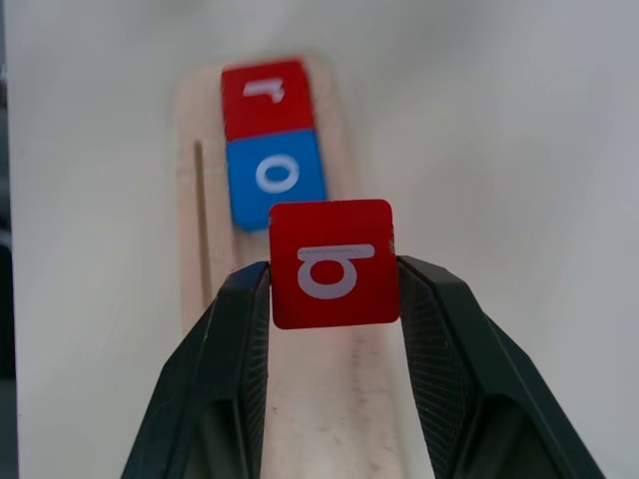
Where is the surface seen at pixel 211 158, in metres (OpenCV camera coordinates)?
(-0.040, -0.032, 0.155)

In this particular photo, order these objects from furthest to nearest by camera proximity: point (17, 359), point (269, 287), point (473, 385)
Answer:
point (17, 359) > point (269, 287) > point (473, 385)

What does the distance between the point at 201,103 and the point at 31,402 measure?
127 millimetres

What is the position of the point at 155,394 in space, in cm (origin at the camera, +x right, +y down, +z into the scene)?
(-2.4, 2.4, 6.1)

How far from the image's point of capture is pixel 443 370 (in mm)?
68

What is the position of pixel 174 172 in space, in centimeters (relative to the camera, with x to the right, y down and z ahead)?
(-5.4, -2.6, 15.5)

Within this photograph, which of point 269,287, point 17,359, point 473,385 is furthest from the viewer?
point 17,359

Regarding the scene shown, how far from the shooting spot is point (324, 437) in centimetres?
12.2

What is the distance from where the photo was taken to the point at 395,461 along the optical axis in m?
0.12

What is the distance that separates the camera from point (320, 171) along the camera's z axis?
0.14m

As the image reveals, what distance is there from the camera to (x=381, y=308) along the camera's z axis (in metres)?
0.10

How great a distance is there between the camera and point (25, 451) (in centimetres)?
13.1

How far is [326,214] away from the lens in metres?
0.10

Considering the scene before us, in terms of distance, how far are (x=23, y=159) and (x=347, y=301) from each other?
6.03 inches

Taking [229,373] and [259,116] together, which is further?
[259,116]

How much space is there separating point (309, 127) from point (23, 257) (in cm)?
12.1

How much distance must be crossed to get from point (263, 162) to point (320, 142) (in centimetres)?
2.3

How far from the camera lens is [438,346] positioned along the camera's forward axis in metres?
0.07

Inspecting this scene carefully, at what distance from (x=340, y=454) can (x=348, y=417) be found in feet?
0.04

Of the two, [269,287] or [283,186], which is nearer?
[269,287]

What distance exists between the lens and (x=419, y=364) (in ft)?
0.27

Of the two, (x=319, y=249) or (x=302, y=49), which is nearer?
(x=319, y=249)

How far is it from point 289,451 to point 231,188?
9.1 centimetres
